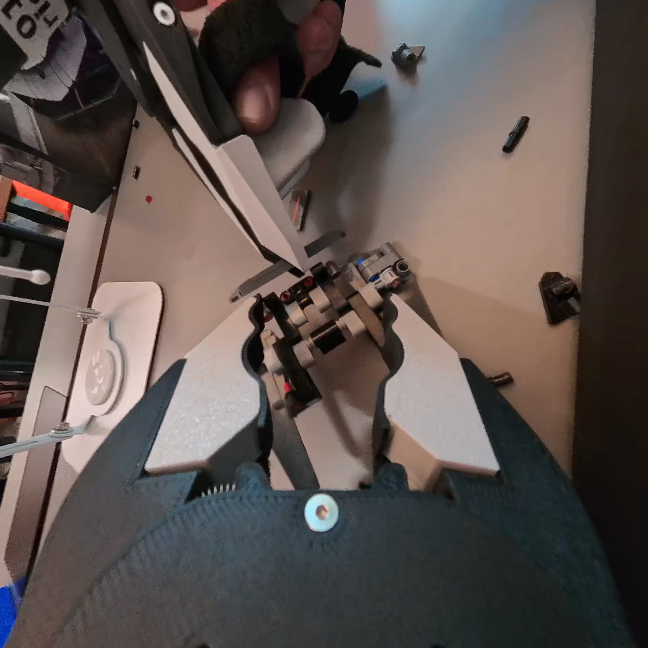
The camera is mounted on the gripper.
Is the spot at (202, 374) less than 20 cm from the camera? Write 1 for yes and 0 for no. 1
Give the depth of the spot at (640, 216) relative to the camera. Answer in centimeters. 10.1
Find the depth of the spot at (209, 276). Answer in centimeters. 25.4
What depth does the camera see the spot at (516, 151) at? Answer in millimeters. 139
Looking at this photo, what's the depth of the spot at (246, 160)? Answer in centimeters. 11.4
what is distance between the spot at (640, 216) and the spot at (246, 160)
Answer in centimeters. 15.3
